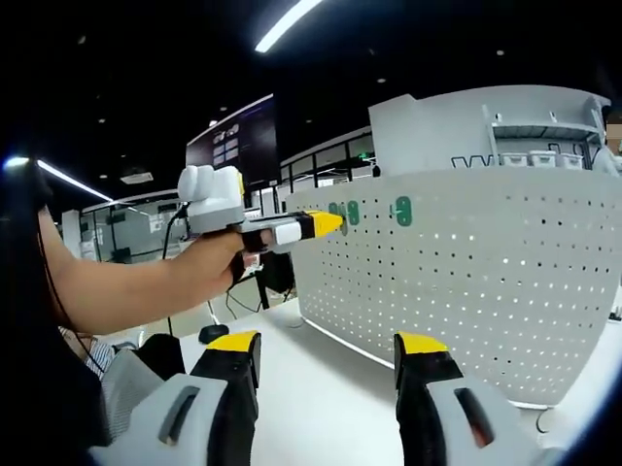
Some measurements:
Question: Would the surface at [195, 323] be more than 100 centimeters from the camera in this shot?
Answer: Yes.

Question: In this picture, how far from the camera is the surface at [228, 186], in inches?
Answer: ~7.5 inches.

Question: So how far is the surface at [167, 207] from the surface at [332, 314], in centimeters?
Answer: ~627.6 centimeters.

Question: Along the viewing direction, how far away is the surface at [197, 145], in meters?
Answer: ~0.793 meters.

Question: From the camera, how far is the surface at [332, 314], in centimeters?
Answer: ~47.4 centimeters.

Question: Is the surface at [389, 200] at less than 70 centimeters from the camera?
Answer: Yes.

